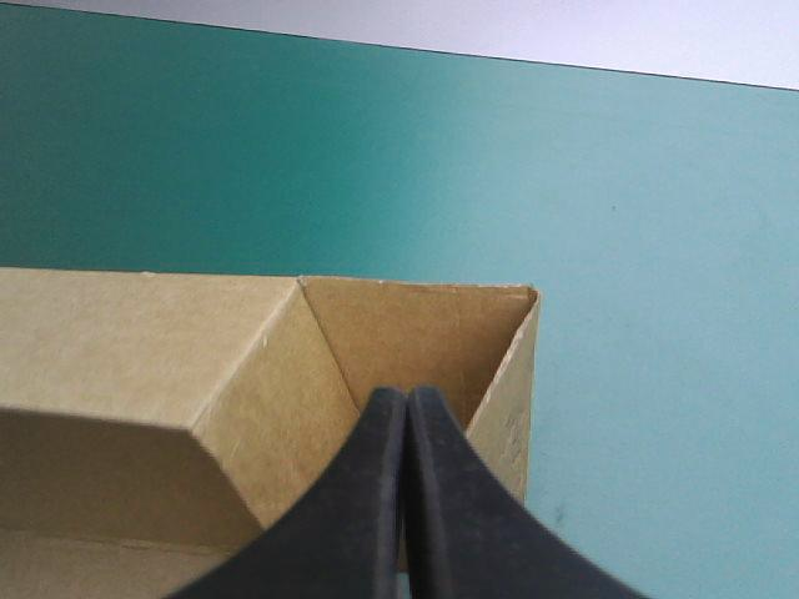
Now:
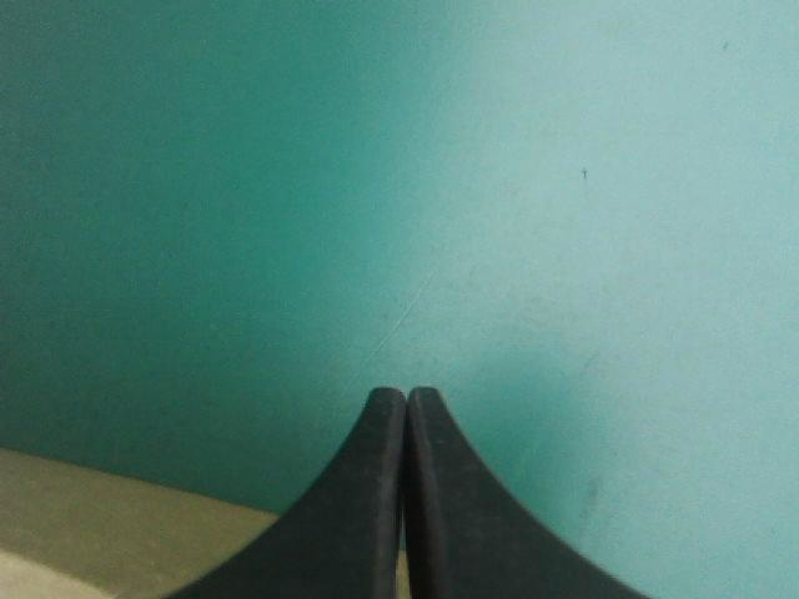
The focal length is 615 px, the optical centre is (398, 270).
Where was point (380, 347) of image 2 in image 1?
hidden
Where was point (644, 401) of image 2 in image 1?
[592, 447]
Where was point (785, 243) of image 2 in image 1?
[672, 337]
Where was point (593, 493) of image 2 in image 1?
[563, 519]
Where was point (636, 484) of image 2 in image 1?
[593, 510]
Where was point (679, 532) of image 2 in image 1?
[630, 545]
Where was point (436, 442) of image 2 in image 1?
on the gripper
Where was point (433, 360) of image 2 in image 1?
hidden
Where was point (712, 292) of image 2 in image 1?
[629, 369]
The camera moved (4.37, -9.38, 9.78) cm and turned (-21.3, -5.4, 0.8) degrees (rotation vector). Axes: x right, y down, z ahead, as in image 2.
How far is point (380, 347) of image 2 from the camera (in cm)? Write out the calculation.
Same point in image 1: hidden, so can't triangulate
Estimated depth ≈ 29.9 cm
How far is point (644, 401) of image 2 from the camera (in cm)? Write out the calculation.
Same point in image 1: (592, 447)
Lens distortion: small
With the camera's turn undone = (592, 447) rotated by (21.3, 5.4, -0.8) degrees = (651, 212)
Parallax in y = 212 - 401 = -189 px
Pixels from centre = 212 - 270 = -58 px
Depth = (focal length · move down - pixels from centre · move ahead) / parallax = (615 · (-9.38) - (-58) · 9.78) / (-189) = (-5768.7 - (-567.24)) / (-189) = -5201.46 / (-189) = 27.5 cm
